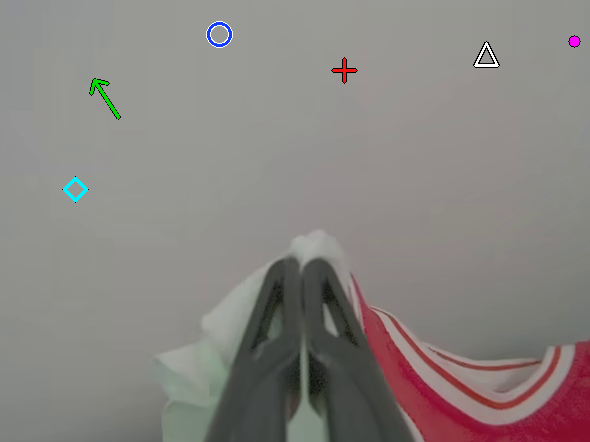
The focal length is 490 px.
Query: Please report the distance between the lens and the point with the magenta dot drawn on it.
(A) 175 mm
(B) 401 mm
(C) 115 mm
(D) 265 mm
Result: D
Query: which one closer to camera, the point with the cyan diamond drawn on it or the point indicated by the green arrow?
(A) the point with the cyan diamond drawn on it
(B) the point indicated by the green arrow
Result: B
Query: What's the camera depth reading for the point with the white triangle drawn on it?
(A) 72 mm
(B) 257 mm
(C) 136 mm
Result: B
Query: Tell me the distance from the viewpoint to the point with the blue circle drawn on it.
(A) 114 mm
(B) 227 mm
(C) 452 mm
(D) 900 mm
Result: B
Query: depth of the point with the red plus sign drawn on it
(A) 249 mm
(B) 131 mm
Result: A
